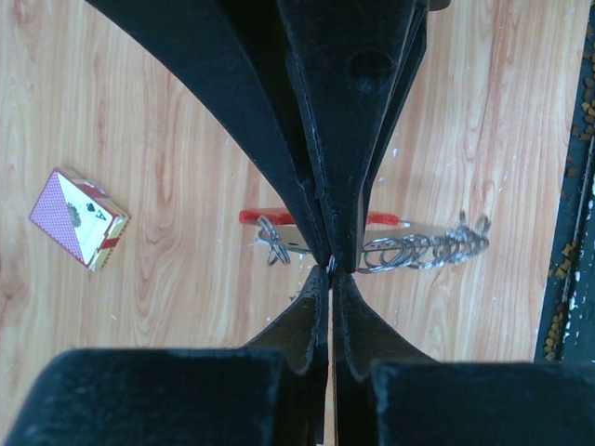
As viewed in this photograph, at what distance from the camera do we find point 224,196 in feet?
1.303

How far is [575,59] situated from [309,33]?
0.336 metres

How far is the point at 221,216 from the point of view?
0.399 m

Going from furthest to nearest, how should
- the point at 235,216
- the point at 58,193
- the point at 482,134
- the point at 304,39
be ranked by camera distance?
the point at 58,193, the point at 235,216, the point at 482,134, the point at 304,39

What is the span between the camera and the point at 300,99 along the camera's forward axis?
8.2cm

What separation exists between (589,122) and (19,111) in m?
0.570

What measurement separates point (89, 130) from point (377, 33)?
449mm

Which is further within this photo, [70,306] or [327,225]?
[70,306]

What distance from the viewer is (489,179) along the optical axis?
32.2 centimetres

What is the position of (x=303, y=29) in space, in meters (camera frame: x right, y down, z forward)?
(0.001, -0.030, 0.063)

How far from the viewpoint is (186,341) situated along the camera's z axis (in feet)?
1.371

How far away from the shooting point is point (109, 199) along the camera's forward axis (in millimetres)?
433

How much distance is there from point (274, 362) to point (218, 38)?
0.054 m

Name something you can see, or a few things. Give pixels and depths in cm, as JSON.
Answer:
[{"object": "playing-card box", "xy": [78, 218], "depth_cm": 42.5}]

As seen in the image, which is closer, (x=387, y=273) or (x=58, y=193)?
(x=387, y=273)

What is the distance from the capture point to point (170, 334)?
16.66 inches

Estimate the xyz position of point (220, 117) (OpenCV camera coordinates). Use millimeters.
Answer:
(-16, -22, 86)

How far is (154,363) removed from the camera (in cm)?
3.5
